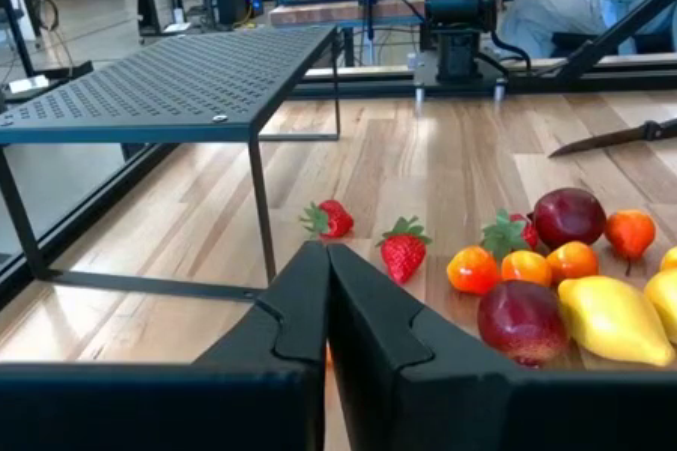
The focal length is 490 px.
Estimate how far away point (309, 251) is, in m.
0.10
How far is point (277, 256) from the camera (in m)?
0.42
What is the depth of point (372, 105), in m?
0.75
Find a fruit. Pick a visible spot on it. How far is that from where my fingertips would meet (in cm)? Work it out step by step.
Where the fingertips would meet: at (328, 274), depth ~ 11.0 cm
Fruit: at (613, 319), depth ~ 26.7 cm
Ahead = object depth - fingertip depth = 26.7 - 11.0 = 15.7 cm
Right of the fingertips ~ 17.3 cm
Down from the fingertips ~ 5.3 cm
Straight-line distance = sqrt(ahead**2 + right**2 + down**2) = sqrt(15.7**2 + 17.3**2 + 5.3**2) = 24.0 cm
